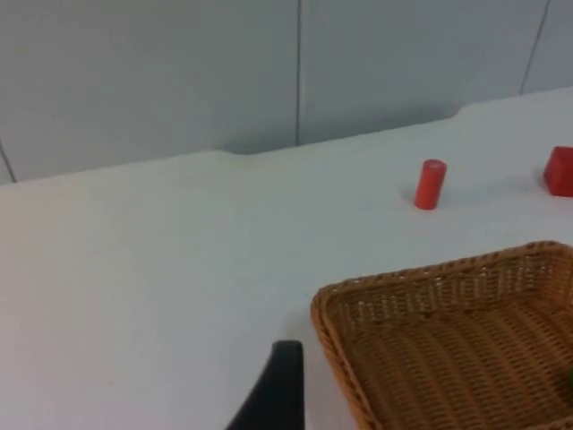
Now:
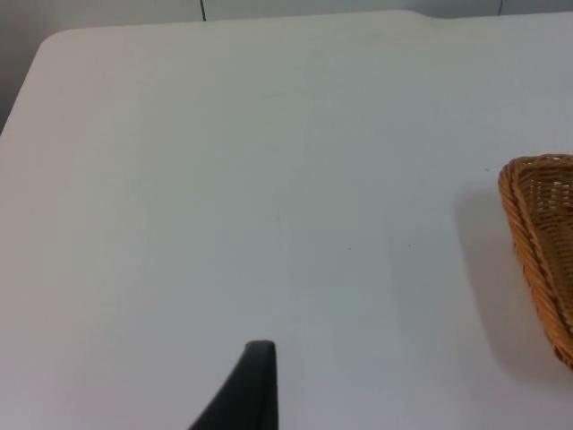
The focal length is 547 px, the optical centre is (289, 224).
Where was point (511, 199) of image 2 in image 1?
[322, 329]
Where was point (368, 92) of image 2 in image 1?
[189, 235]
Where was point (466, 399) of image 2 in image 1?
out of view
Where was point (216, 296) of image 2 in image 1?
out of view
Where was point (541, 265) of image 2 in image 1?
[356, 390]
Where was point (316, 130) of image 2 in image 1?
[141, 281]
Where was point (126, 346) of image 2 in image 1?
out of view
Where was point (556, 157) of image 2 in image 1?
[356, 280]
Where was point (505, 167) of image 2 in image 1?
[314, 298]
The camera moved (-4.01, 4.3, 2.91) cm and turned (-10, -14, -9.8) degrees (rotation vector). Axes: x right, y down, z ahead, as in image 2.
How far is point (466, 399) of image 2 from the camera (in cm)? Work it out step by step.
In image 1: out of view, so can't triangulate
Depth by eye ≈ 40.2 cm
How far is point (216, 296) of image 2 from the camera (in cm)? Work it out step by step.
In image 1: out of view, so can't triangulate
Depth by eye ≈ 46.6 cm
